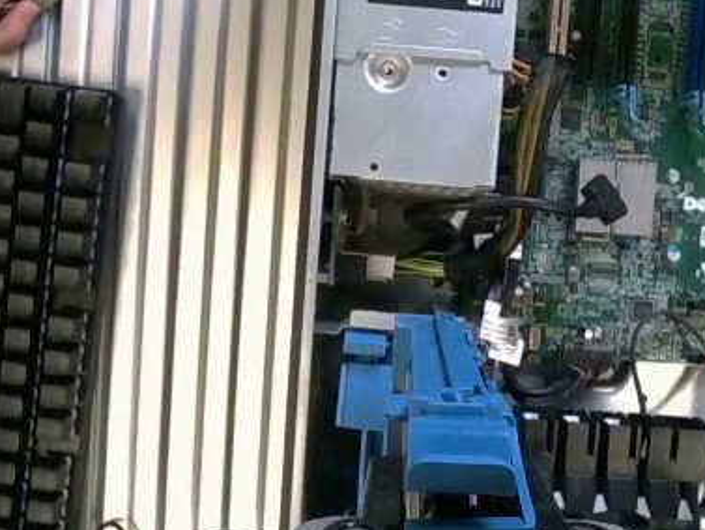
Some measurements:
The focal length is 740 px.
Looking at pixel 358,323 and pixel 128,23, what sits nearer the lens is pixel 358,323.
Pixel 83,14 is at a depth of 44.8 cm.
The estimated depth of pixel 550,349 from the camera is 42.4 cm.
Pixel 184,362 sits 45.7 cm from the camera.
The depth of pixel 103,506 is 46.5 cm.
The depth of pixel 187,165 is 45.1 cm.
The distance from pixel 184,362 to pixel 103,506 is 10.5 cm.
